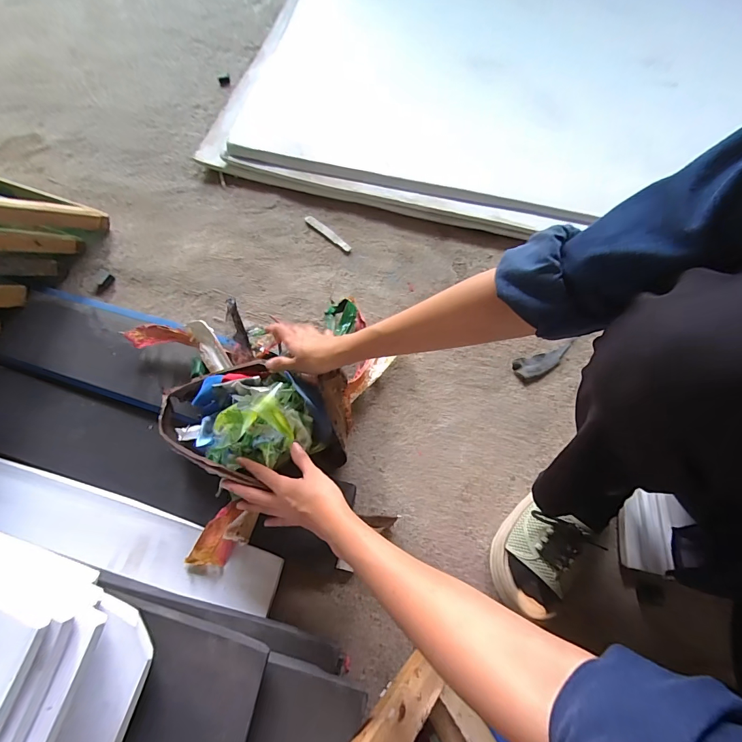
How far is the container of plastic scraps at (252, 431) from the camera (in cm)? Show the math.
Endpoints: (157, 424), (346, 424)
Physical size ~ 24.2 cm
Apparent size = 346 - 157 = 189 px
Focal length ~ 360 px
Depth = focal length * physical size / apparent size = 360 * 24.2 / 189 = 46.1 cm
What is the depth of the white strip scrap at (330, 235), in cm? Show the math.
Endpoints: (304, 217), (351, 251)
Physical size ~ 11.2 cm
Apparent size = sqrt((351 - 304)**2 + (251 - 217)**2) = 58 px
Depth = focal length * physical size / apparent size = 360 * 11.2 / 58 = 69.5 cm
